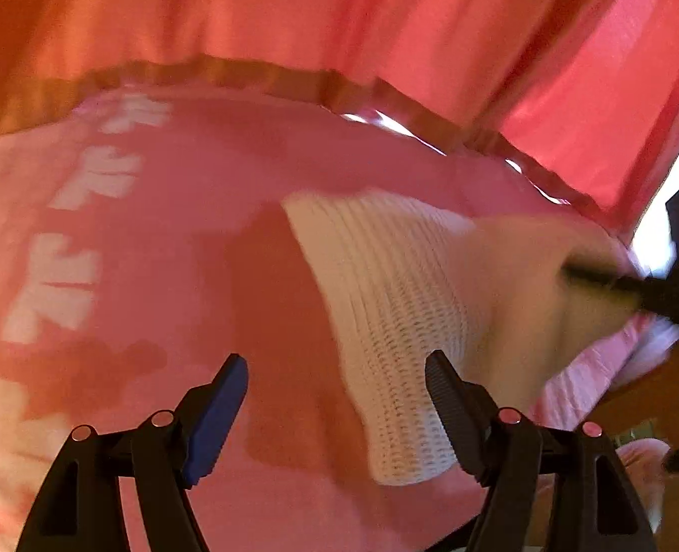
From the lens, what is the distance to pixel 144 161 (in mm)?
297

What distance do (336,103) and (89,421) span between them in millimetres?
557

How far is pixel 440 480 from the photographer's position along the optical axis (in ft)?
0.74

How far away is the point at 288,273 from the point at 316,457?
0.548ft

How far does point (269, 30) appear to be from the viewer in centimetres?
33.3

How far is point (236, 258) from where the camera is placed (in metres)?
0.28

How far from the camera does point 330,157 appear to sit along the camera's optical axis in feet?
1.38

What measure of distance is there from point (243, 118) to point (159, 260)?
0.890ft

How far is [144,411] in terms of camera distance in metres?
0.18

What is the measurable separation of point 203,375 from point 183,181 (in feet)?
0.70

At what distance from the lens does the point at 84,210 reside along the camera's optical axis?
0.23 meters

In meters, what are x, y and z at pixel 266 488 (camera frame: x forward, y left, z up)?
(0.180, 0.051, -0.153)

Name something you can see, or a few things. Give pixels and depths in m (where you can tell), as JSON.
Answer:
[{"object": "pink bedcover", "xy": [175, 259], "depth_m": 0.253}, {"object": "white ribbed knit garment", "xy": [401, 299]}]

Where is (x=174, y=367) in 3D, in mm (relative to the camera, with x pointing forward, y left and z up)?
(205, 126, -70)

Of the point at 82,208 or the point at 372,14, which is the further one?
the point at 372,14

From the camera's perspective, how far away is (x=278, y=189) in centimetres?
34.7

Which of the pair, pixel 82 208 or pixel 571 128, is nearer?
pixel 82 208

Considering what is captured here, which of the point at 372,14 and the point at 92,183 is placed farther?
the point at 372,14
